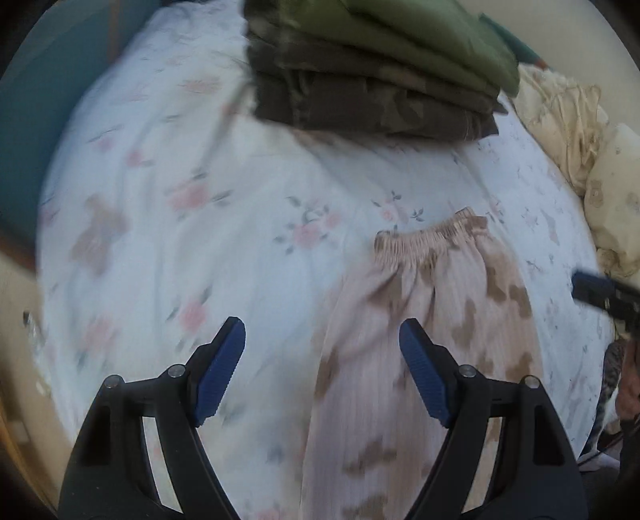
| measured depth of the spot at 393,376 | 0.146 metres |
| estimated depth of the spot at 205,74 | 0.207 metres |
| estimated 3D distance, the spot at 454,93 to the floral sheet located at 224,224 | 0.217 metres |
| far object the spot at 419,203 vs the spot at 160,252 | The spot at 419,203 |
